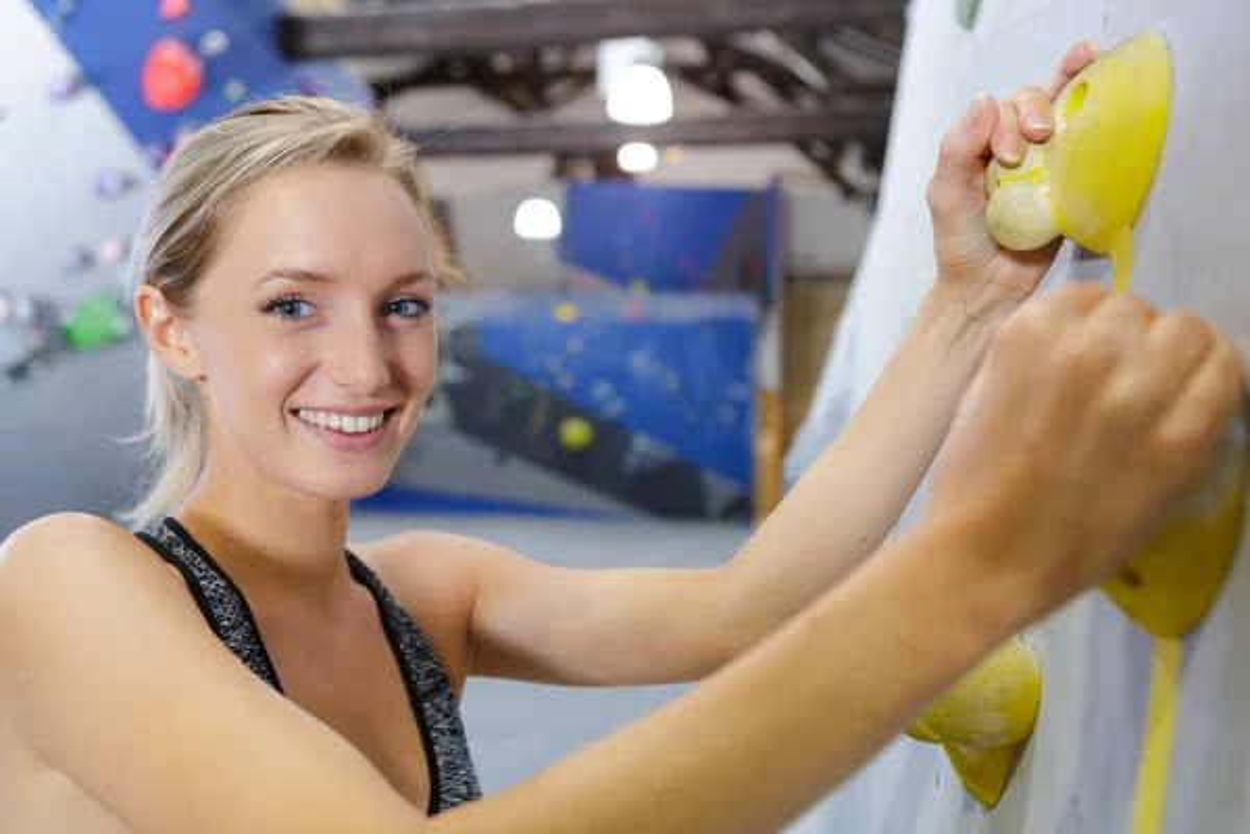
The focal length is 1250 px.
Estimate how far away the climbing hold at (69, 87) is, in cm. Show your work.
Opposite edges: (45, 97), (84, 77)
Actual size ≈ 13.7 cm
Apparent size = √((84 - 45)² + (97 - 77)²) = 44 px
Distance = focal length · actual size / apparent size = 1250 · 13.7 / 44 = 389.2 cm
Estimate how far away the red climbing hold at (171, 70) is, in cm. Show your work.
Opposite edges: (170, 36), (170, 113)
Actual size ≈ 24.4 cm
Apparent size = 113 - 36 = 77 px
Distance = focal length · actual size / apparent size = 1250 · 24.4 / 77 = 396.1 cm
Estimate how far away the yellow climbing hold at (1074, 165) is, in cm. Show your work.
Opposite edges: (1168, 48), (1111, 284)
Actual size ≈ 13.3 cm
Apparent size = √((1168 - 1111)² + (284 - 48)²) = 243 px
Distance = focal length · actual size / apparent size = 1250 · 13.3 / 243 = 68.4 cm
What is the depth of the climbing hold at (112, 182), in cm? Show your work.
Opposite edges: (92, 184), (138, 184)
Actual size ≈ 14.7 cm
Apparent size = 138 - 92 = 46 px
Distance = focal length · actual size / apparent size = 1250 · 14.7 / 46 = 399.5 cm
